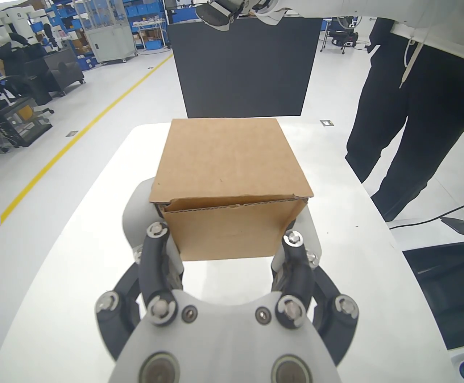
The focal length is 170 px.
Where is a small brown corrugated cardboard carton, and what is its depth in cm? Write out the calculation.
Location: (229, 188)
Opposite edges: (151, 190), (309, 186)
Size in the image = √((309 − 151)² + (190 − 186)²) = 158 px
Actual size ≈ 8.3 cm
Depth = focal length × actual size / size in the image = 170 × 8.3 / 158 = 8.9 cm
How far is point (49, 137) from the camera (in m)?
2.115
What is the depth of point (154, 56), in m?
5.025
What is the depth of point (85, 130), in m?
2.131
